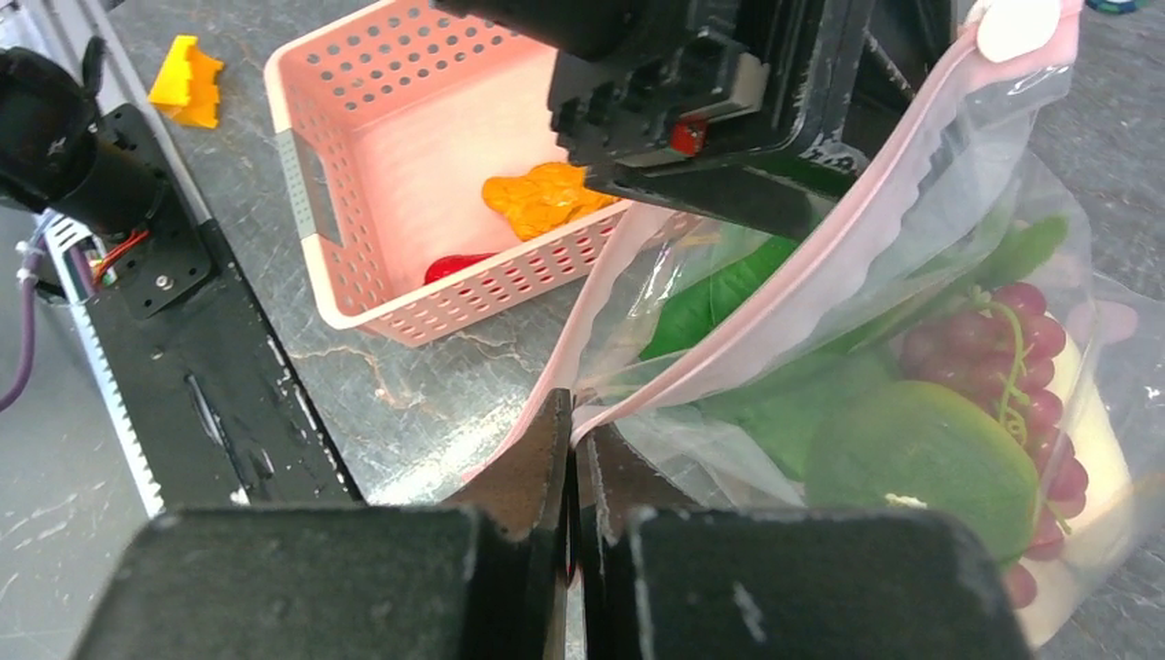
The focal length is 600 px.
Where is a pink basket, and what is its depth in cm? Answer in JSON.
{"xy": [344, 165], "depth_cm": 41.9}
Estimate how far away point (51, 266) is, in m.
0.47
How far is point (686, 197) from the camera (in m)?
0.17
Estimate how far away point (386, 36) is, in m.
0.40
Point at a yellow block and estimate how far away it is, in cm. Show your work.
Location: (188, 80)
Opposite edges: (181, 126), (192, 35)
Apparent size = sqrt((192 - 181)^2 + (126 - 35)^2) = 92 px
Physical size ≈ 7.3 cm
Distance from the camera = focal length * physical size / apparent size = 600 * 7.3 / 92 = 47.6 cm
